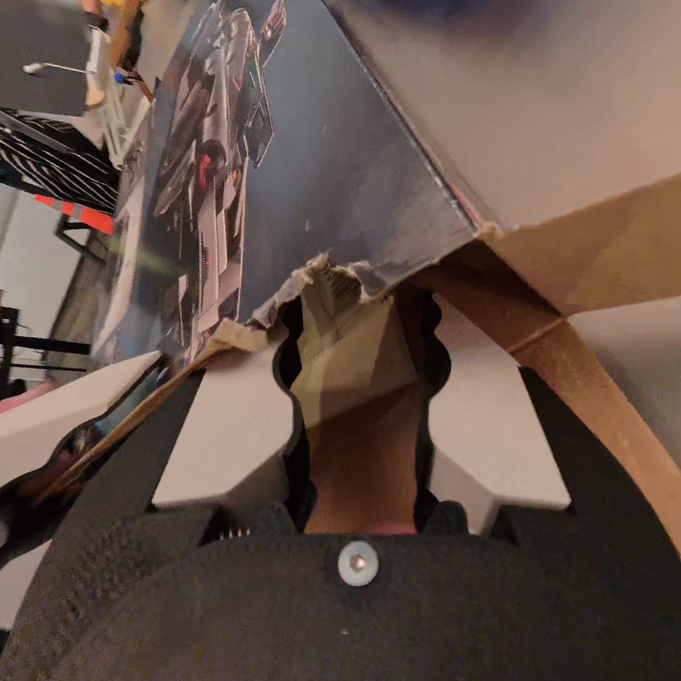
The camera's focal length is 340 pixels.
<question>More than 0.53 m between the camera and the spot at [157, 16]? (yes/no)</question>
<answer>yes</answer>
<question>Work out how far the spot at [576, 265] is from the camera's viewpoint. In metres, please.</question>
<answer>0.077 m</answer>
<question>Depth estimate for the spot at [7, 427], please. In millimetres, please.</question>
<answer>125 mm</answer>
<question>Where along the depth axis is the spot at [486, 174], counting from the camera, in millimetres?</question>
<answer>154 mm</answer>
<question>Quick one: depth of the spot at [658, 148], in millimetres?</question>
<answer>110 mm</answer>
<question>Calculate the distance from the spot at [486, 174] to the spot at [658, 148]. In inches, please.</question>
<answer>2.5 in</answer>
